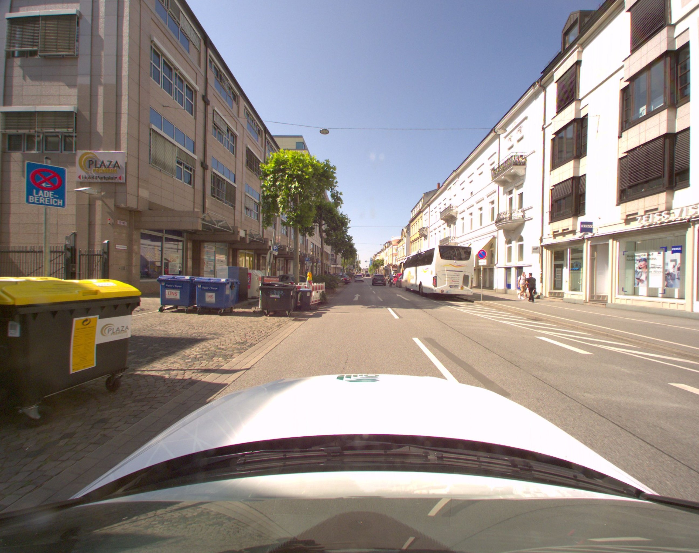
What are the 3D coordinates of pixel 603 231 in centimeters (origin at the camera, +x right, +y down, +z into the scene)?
(1248, -214, 1308)

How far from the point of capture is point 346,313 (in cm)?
1044

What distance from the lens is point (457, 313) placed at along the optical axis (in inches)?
418

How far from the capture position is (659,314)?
10.5m

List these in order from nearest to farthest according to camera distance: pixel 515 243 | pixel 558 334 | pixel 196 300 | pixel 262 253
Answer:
pixel 558 334
pixel 196 300
pixel 515 243
pixel 262 253

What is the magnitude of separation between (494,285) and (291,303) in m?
20.6

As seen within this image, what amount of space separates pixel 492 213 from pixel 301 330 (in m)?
24.5

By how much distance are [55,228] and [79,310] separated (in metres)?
14.5

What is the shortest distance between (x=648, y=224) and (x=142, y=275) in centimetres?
2439

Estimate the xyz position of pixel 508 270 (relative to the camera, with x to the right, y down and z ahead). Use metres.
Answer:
(13.12, -0.32, 22.29)

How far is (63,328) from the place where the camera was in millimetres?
2856

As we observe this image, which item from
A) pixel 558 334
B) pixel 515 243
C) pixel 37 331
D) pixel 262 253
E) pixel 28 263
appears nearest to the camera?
pixel 37 331

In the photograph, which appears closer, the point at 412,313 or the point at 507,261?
the point at 412,313

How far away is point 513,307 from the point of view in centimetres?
1291

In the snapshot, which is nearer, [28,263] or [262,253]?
[28,263]

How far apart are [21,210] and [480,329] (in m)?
20.3

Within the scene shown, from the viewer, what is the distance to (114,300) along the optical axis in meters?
3.32

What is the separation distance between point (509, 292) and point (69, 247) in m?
26.6

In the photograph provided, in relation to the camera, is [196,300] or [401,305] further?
[401,305]

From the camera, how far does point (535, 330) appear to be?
25.3ft

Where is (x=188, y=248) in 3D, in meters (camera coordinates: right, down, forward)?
(-10.81, -1.71, 17.04)

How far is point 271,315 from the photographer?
9.71 meters

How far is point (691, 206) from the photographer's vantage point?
31.0ft
